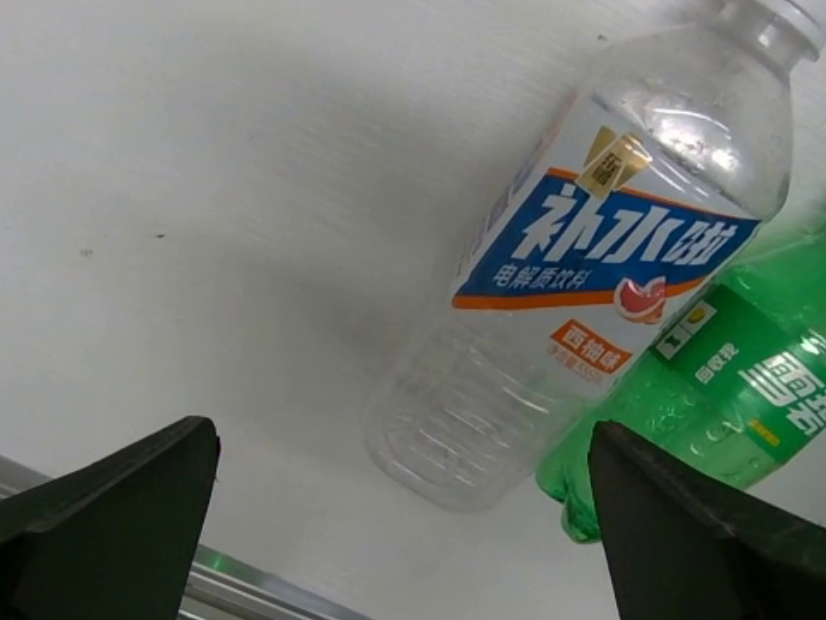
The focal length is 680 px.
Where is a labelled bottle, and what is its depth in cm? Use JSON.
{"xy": [660, 170], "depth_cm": 17.5}
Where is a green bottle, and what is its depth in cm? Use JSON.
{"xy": [758, 368], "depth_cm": 20.6}
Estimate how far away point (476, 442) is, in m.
0.224
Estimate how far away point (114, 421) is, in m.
0.320
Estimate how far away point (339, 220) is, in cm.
25.9
